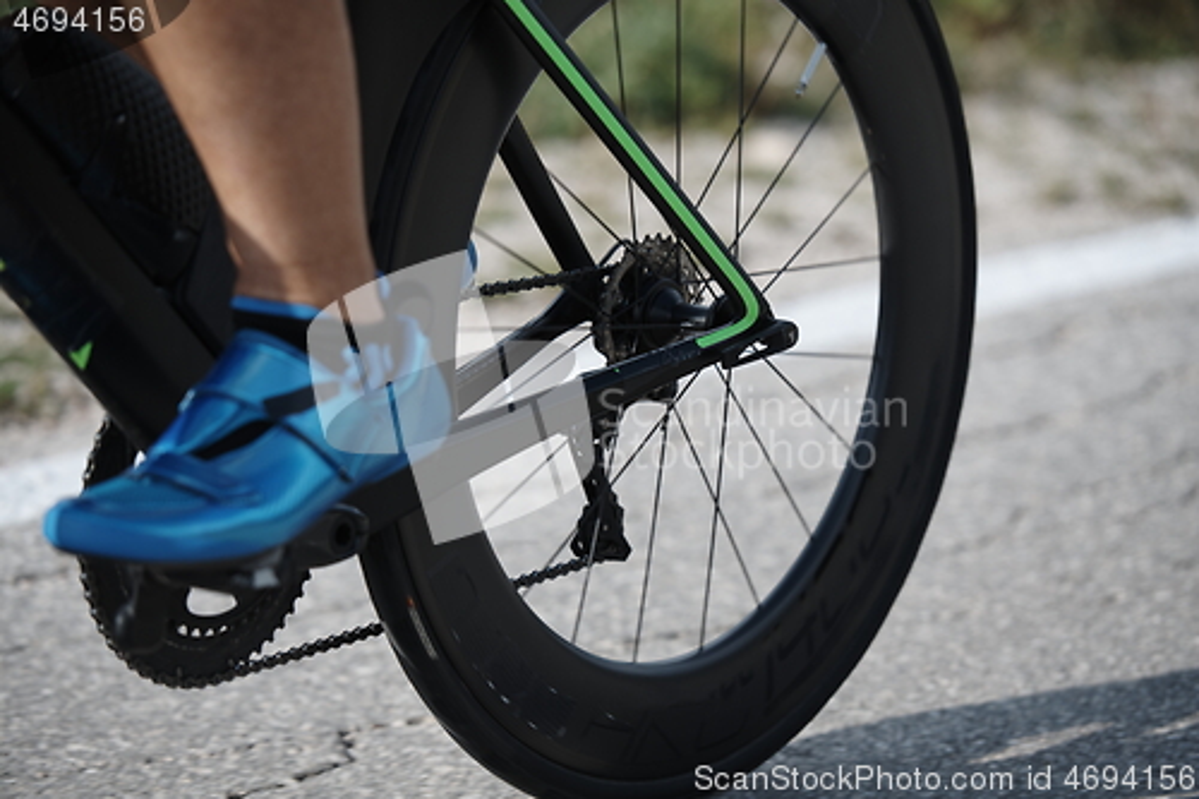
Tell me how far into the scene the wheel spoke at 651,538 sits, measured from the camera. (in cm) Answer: About 184.4 cm
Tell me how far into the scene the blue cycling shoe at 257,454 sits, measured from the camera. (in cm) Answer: About 125.3 cm
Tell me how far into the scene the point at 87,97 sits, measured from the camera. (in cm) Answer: About 131.4 cm
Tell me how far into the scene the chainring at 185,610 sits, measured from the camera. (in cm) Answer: About 137.9 cm
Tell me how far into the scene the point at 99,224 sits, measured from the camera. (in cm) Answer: About 131.7 cm
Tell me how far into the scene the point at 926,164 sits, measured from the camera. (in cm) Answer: About 167.3 cm
